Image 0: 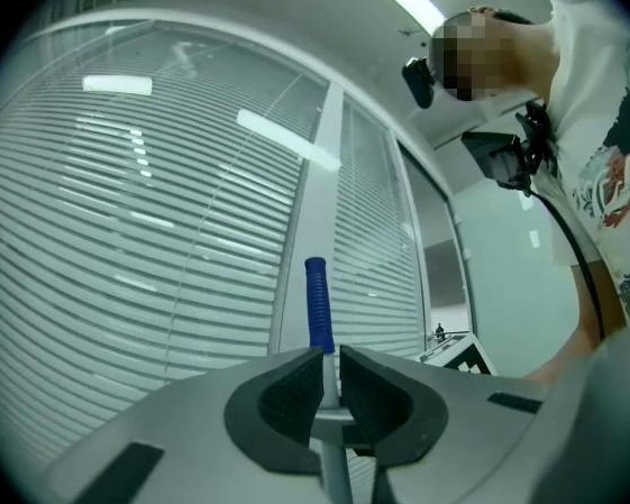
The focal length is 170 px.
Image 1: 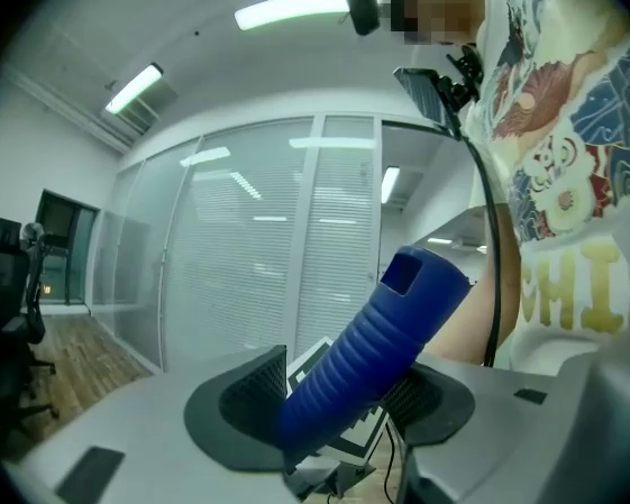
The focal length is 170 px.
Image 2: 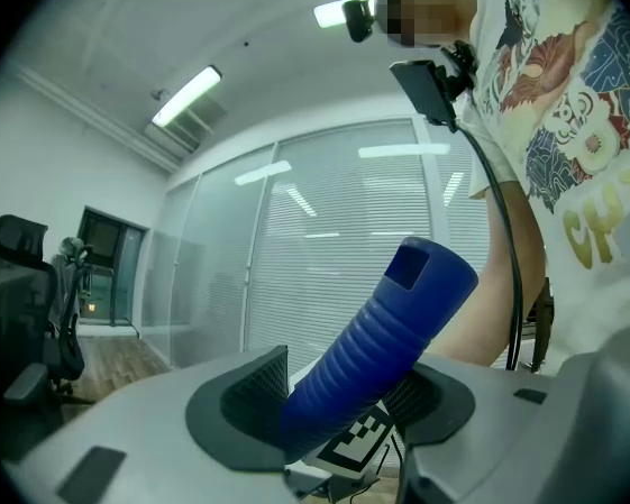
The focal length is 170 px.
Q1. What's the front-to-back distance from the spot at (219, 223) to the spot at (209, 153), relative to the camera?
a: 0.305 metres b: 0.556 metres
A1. b

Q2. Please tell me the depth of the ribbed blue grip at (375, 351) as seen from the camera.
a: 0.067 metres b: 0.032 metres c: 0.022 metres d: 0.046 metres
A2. a

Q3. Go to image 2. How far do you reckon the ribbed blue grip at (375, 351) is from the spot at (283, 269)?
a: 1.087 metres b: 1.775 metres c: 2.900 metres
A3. a

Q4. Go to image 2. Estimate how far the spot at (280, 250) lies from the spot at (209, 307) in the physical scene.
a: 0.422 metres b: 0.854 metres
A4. b

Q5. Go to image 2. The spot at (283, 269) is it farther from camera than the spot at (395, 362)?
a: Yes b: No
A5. a

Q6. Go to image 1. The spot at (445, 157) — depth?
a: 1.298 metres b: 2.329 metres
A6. b

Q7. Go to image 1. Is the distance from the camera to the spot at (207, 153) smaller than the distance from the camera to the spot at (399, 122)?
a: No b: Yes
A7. a

